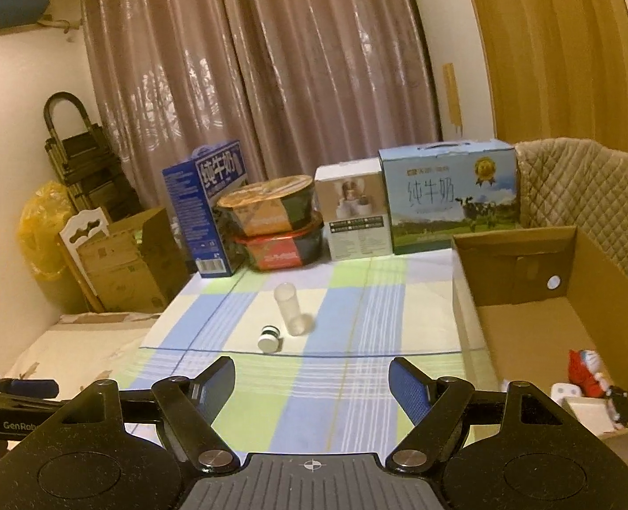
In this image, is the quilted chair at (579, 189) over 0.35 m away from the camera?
yes
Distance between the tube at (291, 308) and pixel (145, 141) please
1.751 m
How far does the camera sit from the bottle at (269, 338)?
0.491 m
